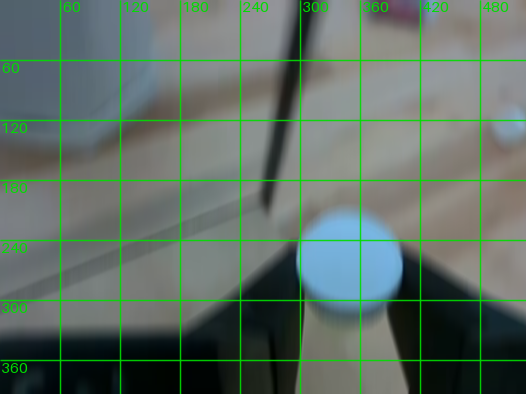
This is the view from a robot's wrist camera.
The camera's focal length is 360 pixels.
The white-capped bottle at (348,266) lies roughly 26 millimetres from the fingertips.
